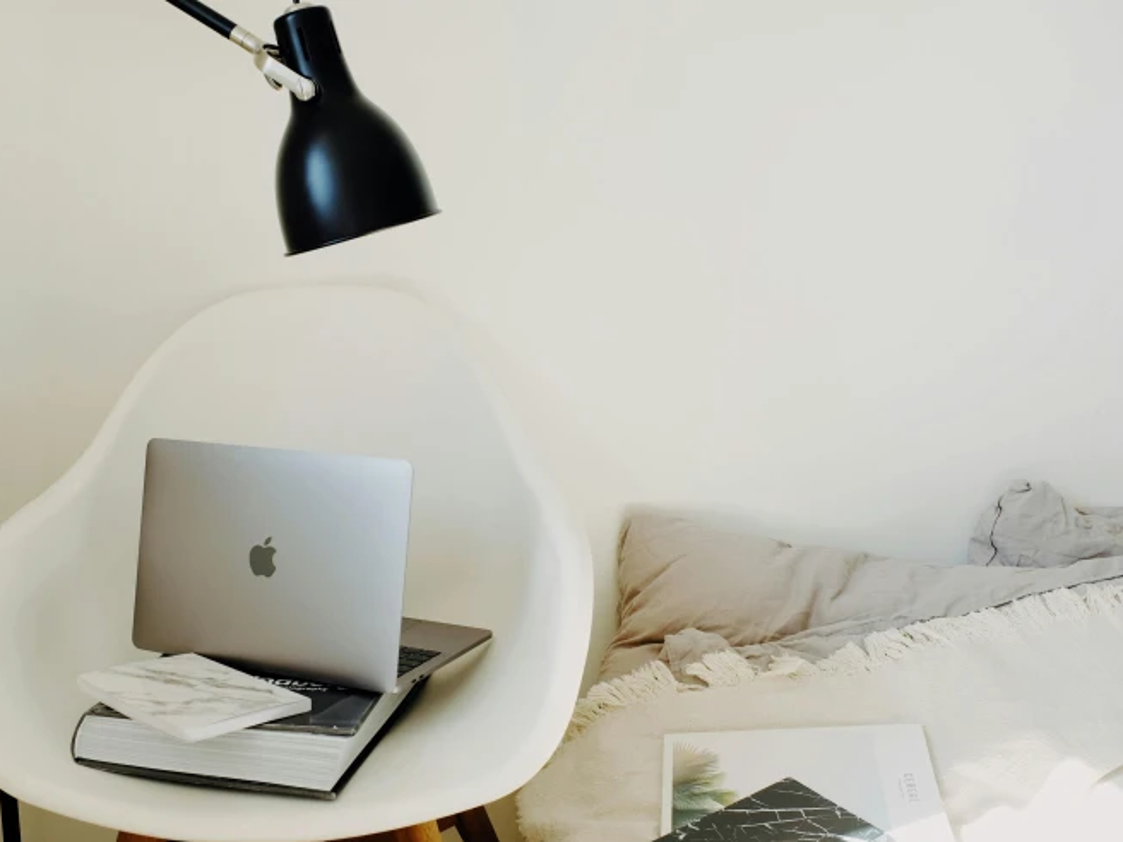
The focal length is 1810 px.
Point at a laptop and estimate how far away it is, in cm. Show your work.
Location: (283, 565)
Edges: (142, 507), (478, 644)
Span in pixels = √((478 - 142)² + (644 - 507)²) = 363 px
Real span ≈ 37.6 cm
Distance from the camera = focal length × real span / span in pixels = 1810 × 37.6 / 363 = 187.5 cm
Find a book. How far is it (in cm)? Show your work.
Location: (250, 750)
Edges: (72, 757), (387, 726)
Span in pixels = √((387 - 72)² + (757 - 726)²) = 317 px
Real span ≈ 30.4 cm
Distance from the camera = focal length × real span / span in pixels = 1810 × 30.4 / 317 = 173.6 cm
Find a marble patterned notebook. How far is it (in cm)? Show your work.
Location: (190, 697)
Edges: (77, 681), (310, 707)
Span in pixels = √((310 - 77)² + (707 - 681)²) = 234 px
Real span ≈ 22.6 cm
Distance from the camera = focal length × real span / span in pixels = 1810 × 22.6 / 234 = 174.8 cm
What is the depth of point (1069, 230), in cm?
242.3
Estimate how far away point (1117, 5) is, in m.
2.348
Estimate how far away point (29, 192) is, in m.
2.269
